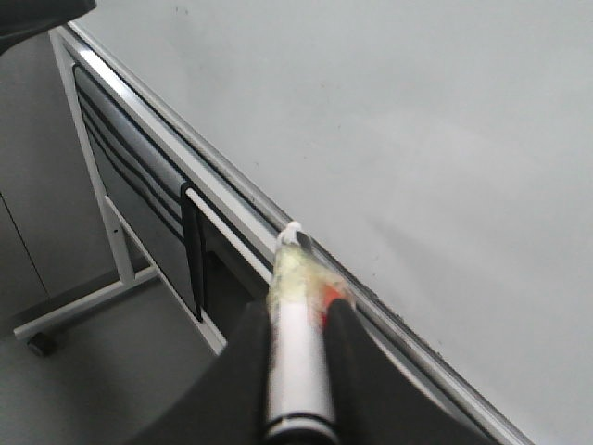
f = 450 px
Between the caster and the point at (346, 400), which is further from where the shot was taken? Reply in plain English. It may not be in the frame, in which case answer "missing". The caster.
